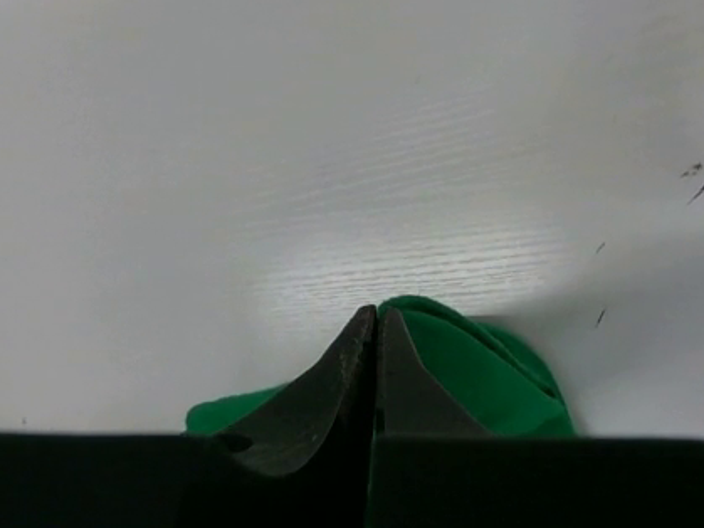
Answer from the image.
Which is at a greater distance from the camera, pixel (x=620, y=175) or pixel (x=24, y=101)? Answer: pixel (x=24, y=101)
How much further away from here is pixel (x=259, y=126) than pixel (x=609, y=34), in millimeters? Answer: 92 millimeters
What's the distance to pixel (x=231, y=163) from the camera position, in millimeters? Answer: 430 millimeters
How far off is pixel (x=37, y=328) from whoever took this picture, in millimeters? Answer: 509 millimeters
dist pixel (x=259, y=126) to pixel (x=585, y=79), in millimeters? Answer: 200 millimeters
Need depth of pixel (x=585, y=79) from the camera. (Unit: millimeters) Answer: 334 millimeters
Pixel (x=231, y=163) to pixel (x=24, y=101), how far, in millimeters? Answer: 193 millimeters
